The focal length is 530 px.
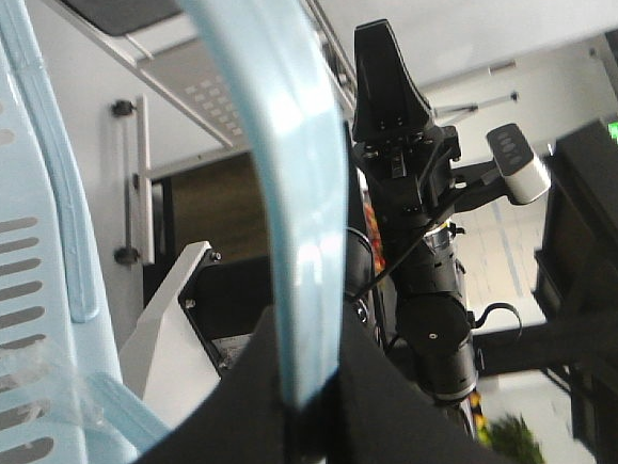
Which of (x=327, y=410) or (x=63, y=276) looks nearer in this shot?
(x=327, y=410)

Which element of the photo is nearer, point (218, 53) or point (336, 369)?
point (218, 53)

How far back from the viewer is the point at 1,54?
0.830 feet

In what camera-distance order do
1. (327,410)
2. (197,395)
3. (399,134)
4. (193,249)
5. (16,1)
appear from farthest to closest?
(193,249) → (197,395) → (399,134) → (16,1) → (327,410)

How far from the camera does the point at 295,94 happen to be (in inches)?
2.92

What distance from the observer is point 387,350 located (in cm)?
44.2

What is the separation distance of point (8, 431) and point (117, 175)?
1509mm

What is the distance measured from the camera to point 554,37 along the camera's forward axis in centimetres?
114.8

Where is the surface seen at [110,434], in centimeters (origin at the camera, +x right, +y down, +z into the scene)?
(-9.0, 9.2, 24.4)

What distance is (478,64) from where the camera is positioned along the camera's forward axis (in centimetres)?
119.6

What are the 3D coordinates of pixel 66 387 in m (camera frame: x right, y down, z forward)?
(-0.110, 0.070, 0.241)

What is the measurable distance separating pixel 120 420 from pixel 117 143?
1.578m

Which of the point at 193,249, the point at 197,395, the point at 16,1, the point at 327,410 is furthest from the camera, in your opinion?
the point at 193,249

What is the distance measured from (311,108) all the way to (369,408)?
0.151 ft

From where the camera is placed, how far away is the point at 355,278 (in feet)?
1.513

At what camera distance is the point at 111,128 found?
165.9cm

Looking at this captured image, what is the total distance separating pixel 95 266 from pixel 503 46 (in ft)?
3.660

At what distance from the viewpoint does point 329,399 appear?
0.291ft

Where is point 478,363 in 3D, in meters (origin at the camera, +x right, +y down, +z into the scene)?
(0.135, 0.104, 0.425)

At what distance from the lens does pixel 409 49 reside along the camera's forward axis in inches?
44.01

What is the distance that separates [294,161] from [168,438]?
0.132 feet

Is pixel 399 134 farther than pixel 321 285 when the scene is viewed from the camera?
Yes

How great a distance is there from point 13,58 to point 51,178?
62 millimetres
